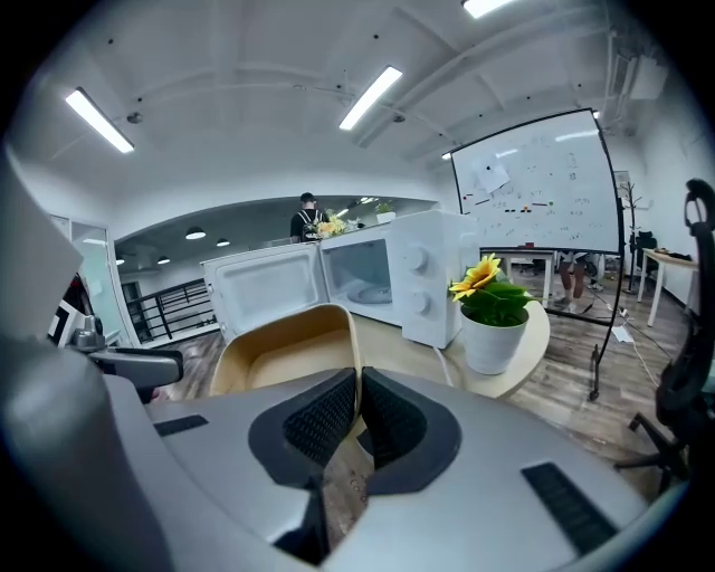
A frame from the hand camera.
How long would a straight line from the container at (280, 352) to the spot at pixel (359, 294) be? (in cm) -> I get 43.0 centimeters.
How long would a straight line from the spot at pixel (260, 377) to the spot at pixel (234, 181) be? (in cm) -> I get 359.5 centimeters.
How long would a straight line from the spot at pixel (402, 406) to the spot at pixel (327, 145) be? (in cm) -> I get 424.0 centimeters.
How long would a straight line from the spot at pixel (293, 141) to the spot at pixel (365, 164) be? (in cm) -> I get 172.6 centimeters.
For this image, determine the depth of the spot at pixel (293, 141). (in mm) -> 2580 millimeters.
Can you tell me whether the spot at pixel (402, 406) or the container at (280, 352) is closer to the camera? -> The spot at pixel (402, 406) is closest.
